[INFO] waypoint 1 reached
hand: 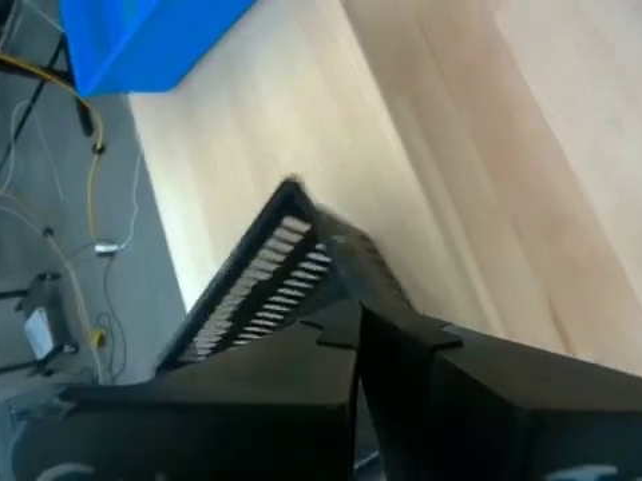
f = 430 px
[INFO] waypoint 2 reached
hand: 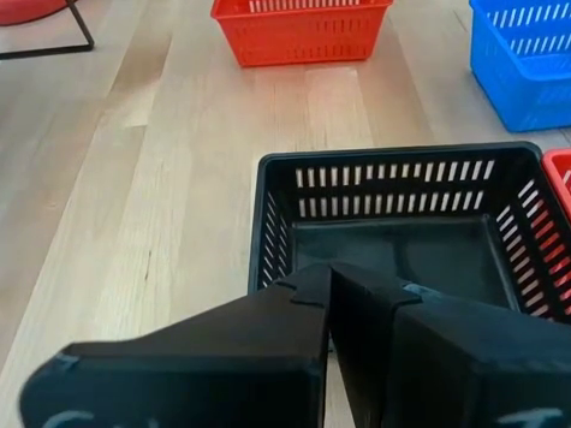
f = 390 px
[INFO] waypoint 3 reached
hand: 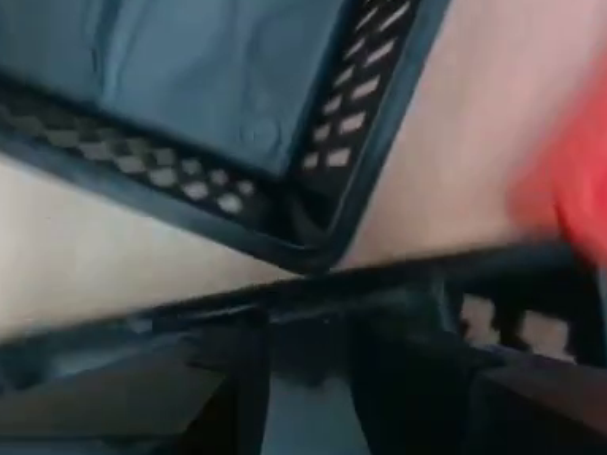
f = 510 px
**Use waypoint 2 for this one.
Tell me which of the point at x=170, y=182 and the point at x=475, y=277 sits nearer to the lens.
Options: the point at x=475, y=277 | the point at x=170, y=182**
the point at x=475, y=277

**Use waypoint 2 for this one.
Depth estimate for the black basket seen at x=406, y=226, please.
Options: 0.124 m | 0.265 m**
0.265 m

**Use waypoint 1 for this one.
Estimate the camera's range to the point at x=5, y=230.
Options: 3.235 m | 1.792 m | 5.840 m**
3.235 m

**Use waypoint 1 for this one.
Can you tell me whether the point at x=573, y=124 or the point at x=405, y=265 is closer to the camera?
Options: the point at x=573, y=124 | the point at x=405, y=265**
the point at x=405, y=265

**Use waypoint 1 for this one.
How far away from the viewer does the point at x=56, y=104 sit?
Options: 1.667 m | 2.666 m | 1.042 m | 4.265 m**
2.666 m

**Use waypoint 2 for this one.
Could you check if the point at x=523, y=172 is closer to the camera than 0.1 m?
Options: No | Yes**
No

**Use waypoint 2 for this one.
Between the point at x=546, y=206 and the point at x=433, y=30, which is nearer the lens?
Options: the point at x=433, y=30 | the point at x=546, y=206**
the point at x=546, y=206

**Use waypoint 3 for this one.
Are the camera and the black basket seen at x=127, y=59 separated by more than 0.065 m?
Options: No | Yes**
Yes

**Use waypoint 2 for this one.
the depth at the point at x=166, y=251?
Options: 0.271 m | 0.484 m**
0.271 m

